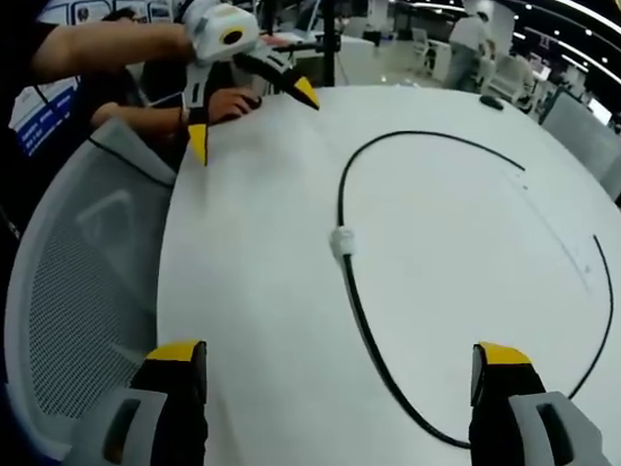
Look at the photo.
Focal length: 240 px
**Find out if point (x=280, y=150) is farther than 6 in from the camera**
Yes

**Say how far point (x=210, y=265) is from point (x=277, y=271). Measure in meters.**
0.080 m

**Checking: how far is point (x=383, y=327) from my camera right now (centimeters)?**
20.1 cm

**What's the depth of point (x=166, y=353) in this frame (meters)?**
0.085 m

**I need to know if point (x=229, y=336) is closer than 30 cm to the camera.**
Yes

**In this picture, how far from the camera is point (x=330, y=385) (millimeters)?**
172 mm

